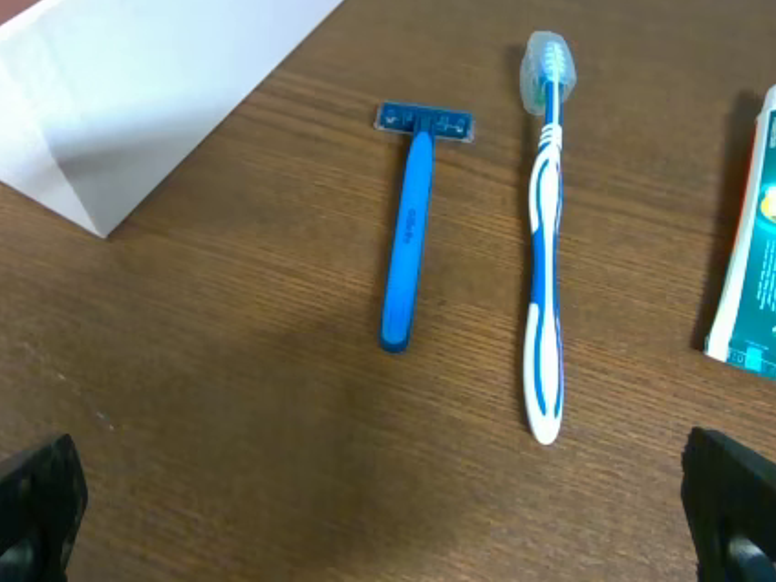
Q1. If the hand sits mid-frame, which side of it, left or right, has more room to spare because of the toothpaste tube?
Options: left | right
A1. left

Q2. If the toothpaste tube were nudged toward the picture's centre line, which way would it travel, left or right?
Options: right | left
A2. left

